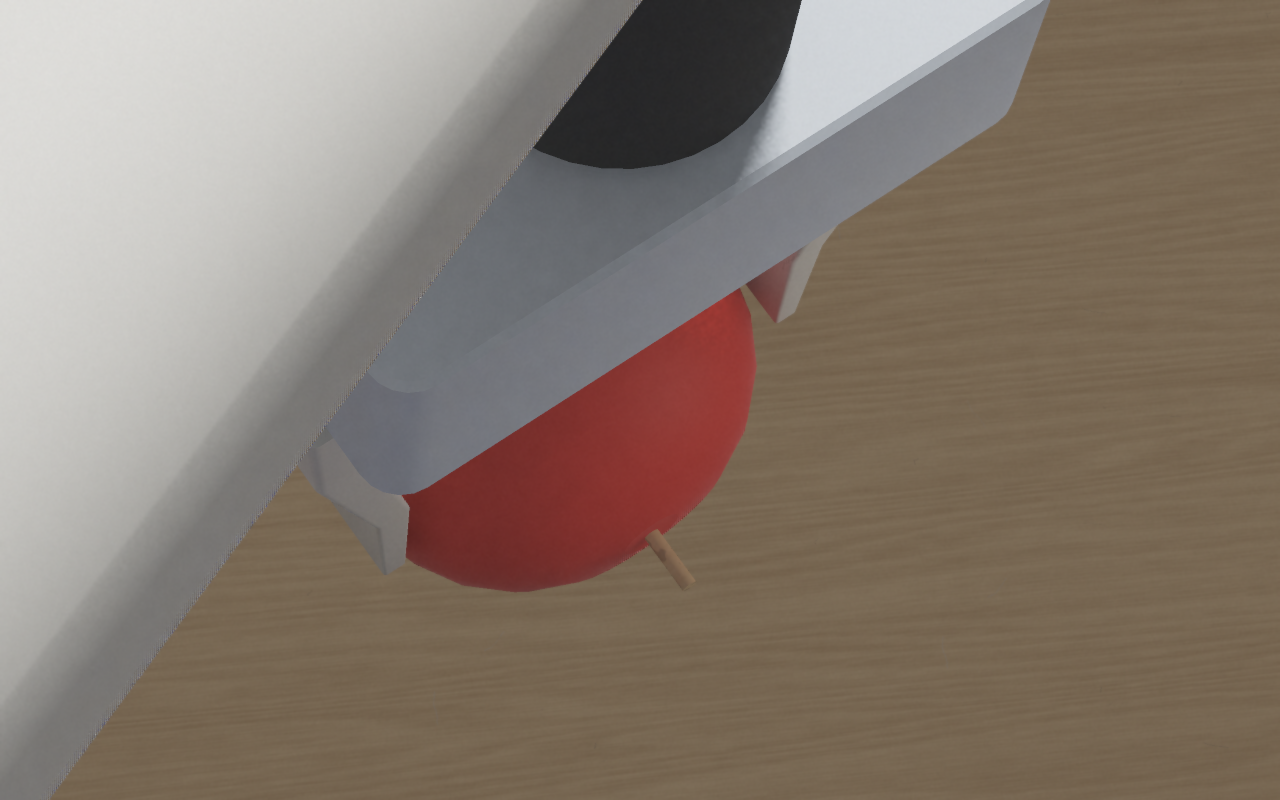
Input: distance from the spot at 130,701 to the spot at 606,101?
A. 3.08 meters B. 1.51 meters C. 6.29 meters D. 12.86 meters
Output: B. 1.51 meters
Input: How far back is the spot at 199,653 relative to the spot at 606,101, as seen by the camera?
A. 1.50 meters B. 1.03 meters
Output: A. 1.50 meters
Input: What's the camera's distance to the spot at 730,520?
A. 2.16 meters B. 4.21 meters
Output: A. 2.16 meters
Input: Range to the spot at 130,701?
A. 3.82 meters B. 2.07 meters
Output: B. 2.07 meters
